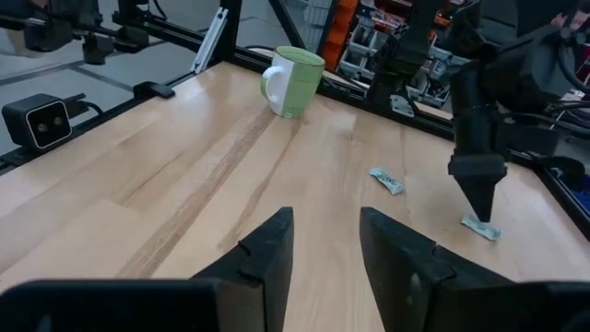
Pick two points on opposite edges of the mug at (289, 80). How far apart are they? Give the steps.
Physical size ≈ 8.9 cm
Edges: (266, 69), (314, 93)
Apparent size = sqrt((314 - 266)^2 + (93 - 69)^2) = 54 px
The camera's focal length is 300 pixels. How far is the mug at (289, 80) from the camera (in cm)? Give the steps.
Distance = focal length * physical size / apparent size = 300 * 8.9 / 54 = 49.4 cm
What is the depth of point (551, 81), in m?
0.305
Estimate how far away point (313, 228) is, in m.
0.334
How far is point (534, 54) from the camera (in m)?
0.301
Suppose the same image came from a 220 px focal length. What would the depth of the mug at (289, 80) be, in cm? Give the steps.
Distance = focal length * physical size / apparent size = 220 * 8.9 / 54 = 36.3 cm
